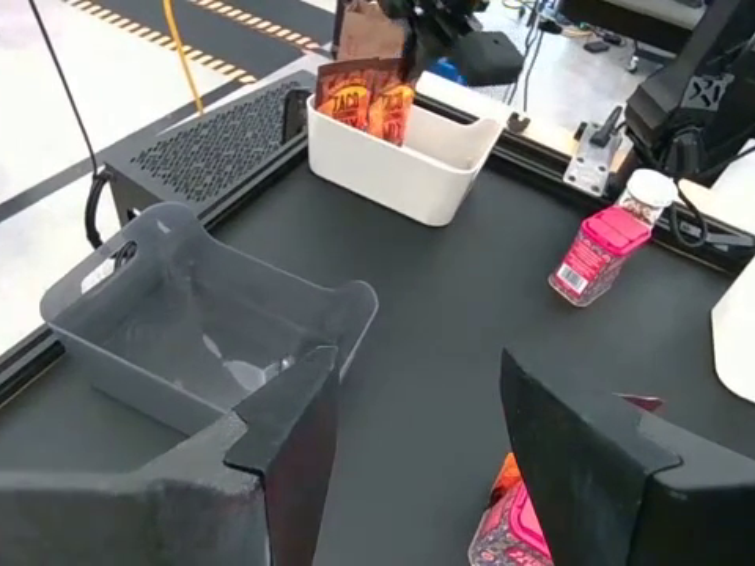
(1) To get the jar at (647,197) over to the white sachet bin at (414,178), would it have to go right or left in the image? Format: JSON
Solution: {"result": "left"}
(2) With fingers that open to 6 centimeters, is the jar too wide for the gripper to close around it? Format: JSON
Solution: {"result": false}
